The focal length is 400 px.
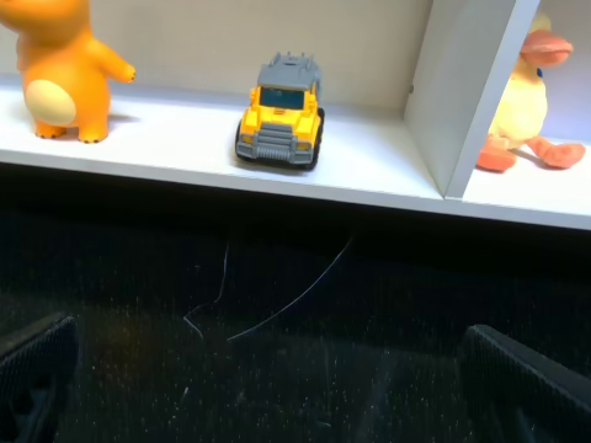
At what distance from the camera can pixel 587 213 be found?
0.306 meters

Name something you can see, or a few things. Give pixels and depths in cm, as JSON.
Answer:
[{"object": "yellow truck", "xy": [283, 112], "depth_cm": 28.5}, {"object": "upright divider", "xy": [453, 99], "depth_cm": 30.7}, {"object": "yellow duck", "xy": [521, 103], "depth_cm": 34.7}, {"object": "white shelf", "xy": [379, 185], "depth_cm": 30.9}, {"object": "orange plush", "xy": [65, 67], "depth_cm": 28.0}]

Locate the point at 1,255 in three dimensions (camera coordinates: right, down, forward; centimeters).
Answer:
(-26.0, 3.0, 32.3)

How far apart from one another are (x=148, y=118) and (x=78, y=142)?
0.076 meters

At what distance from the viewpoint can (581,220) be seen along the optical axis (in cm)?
30.7

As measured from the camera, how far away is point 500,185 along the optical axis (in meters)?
0.325

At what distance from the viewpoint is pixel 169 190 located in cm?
44.3

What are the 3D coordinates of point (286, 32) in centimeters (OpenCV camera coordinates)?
(-1.0, -19.7, 41.7)

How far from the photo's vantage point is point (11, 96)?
1.279 ft

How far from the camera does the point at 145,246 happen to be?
357mm

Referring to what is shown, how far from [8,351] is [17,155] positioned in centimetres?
29.2

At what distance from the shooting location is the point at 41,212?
1.255 ft

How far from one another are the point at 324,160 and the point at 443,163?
89 millimetres

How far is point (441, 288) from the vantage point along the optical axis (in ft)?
1.171

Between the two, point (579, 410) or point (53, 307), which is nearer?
point (579, 410)

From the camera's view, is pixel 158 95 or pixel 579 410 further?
pixel 158 95

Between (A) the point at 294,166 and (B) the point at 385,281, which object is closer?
(A) the point at 294,166

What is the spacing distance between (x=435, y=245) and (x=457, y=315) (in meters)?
0.092
